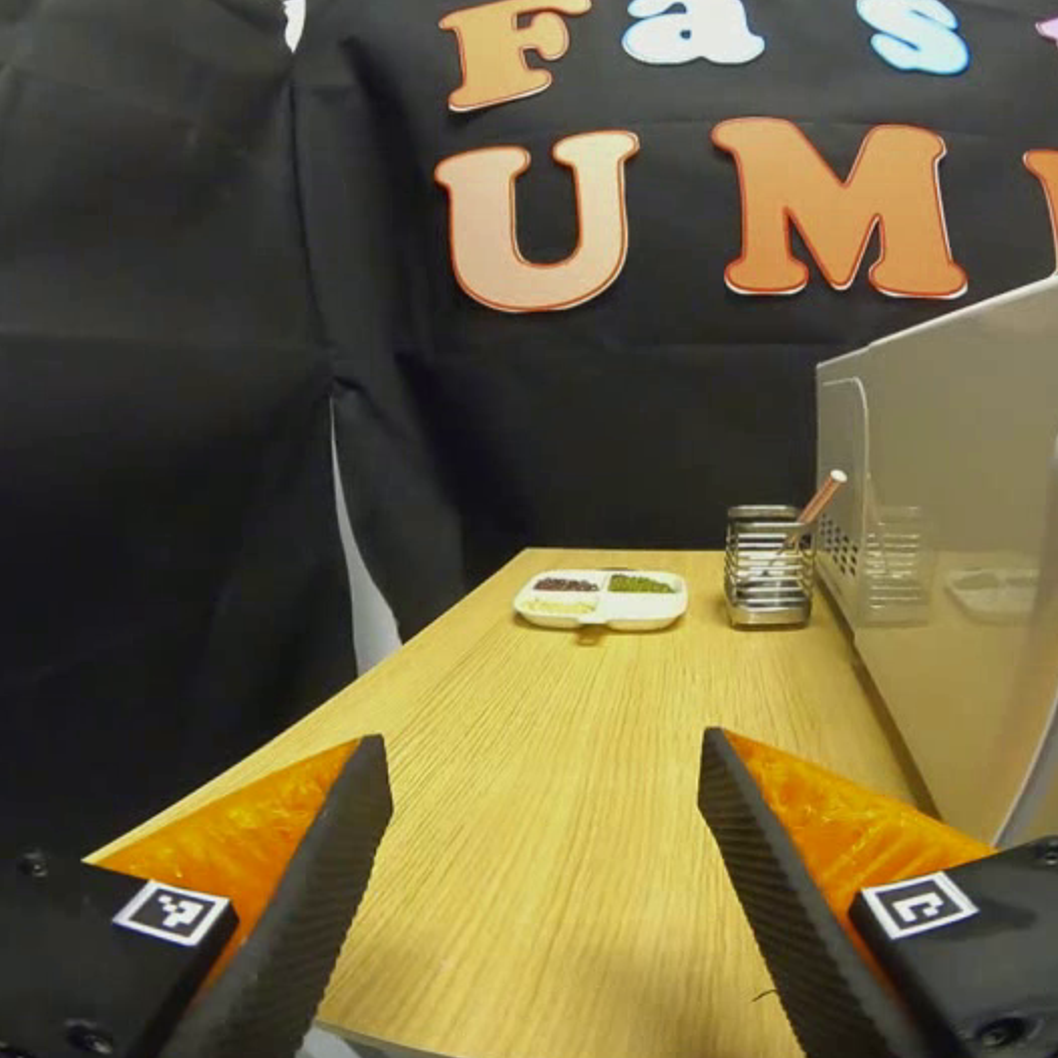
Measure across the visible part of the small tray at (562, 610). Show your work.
Real size ≈ 16.7 cm
Edges: (515, 600), (686, 600)
Size in pixels = 686 - 515 = 171 px
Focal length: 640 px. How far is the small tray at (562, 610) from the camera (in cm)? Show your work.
Distance from the camera = focal length * real size / size in pixels = 640 * 16.7 / 171 = 62.5 cm
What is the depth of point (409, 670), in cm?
46.1
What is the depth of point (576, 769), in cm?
31.5
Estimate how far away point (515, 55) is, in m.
0.879
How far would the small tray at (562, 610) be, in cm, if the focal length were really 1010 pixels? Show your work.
Distance from the camera = focal length * real size / size in pixels = 1010 * 16.7 / 171 = 98.6 cm
